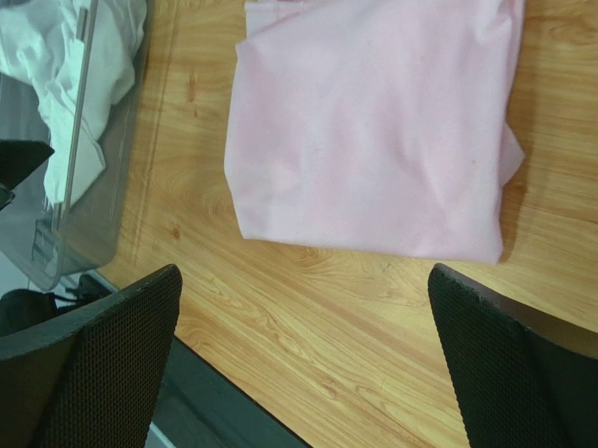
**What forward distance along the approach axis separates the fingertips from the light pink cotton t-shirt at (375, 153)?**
0.143 meters

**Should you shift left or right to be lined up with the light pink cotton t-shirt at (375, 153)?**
Right

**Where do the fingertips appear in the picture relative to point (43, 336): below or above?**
Above

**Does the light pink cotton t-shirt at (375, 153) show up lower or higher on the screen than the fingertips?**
Higher

